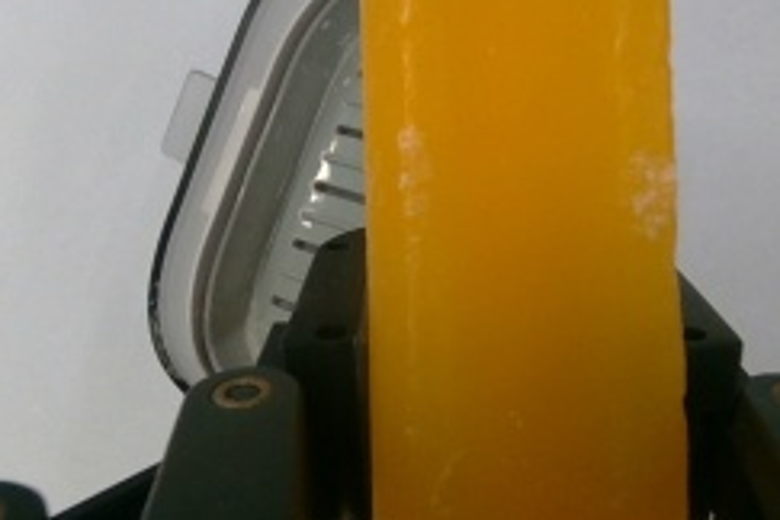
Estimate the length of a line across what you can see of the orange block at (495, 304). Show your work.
Actual size ≈ 3.3 cm
Edge pixels: (367, 307), (678, 302)
Size in pixels = √((678 − 367)² + (307 − 302)²) = 311 px
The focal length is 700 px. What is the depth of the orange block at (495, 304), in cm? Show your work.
Depth = focal length × actual size ÷ size in pixels = 700 × 3.3 ÷ 311 = 7.4 cm
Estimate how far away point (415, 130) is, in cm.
7.2
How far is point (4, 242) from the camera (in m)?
0.226
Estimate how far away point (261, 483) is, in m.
0.063
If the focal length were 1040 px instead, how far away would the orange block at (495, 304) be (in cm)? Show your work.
Depth = focal length × actual size ÷ size in pixels = 1040 × 3.3 ÷ 311 = 11.0 cm
